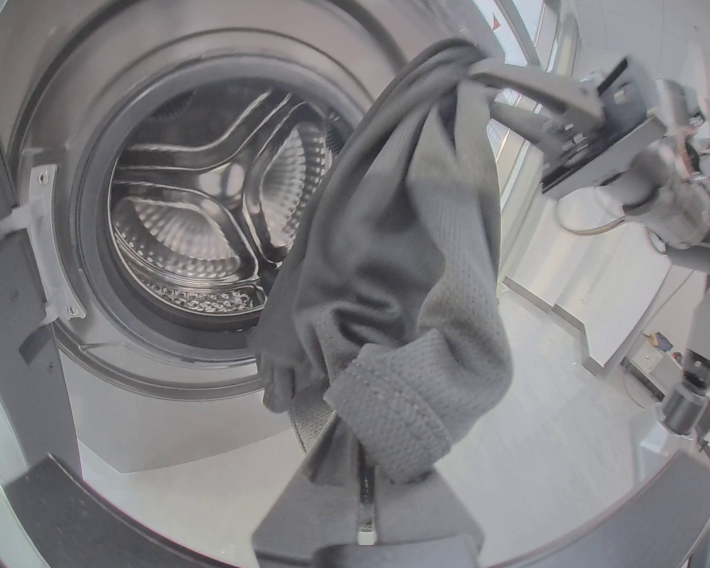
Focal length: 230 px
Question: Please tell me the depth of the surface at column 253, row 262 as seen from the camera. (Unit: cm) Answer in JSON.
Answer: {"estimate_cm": 54}

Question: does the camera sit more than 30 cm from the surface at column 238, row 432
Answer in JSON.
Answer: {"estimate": true}

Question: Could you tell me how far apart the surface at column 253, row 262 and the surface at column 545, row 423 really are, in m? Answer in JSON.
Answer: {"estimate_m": 1.22}

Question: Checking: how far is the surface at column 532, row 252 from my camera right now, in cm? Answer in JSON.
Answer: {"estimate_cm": 188}

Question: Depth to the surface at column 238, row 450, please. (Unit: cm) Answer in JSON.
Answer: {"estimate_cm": 39}

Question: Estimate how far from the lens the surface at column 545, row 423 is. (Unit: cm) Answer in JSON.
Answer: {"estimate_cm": 67}

